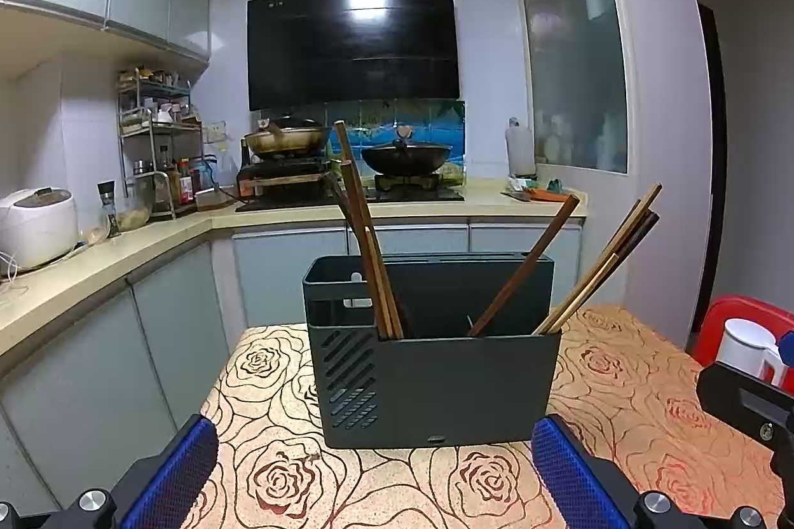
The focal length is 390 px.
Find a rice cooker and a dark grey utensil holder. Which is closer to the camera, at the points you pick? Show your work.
Rice cooker: at (46, 226), depth: about 72.7 cm
Dark grey utensil holder: at (437, 387), depth: about 31.7 cm
Comparison: 31.7 < 72.7
Closer: dark grey utensil holder
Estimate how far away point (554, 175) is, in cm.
129.4
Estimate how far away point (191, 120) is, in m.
1.37
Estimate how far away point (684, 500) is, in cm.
22.7
